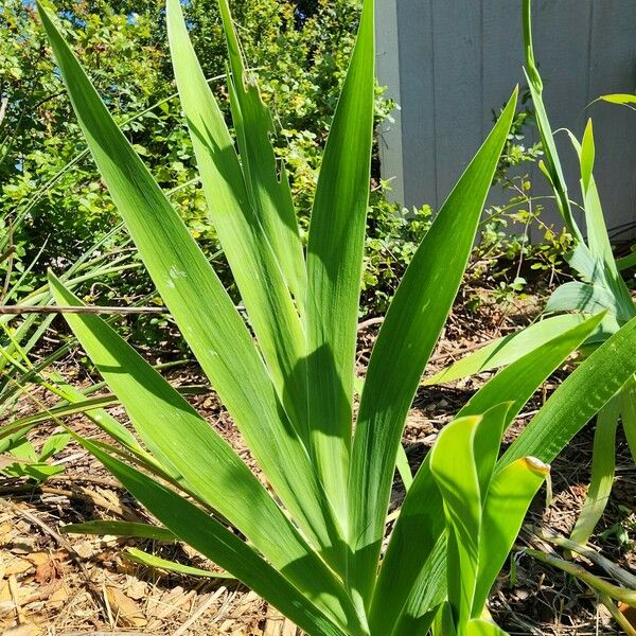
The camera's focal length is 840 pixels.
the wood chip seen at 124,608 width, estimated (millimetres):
24
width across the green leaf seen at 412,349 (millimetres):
37
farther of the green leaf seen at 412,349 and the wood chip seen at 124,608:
wood chip
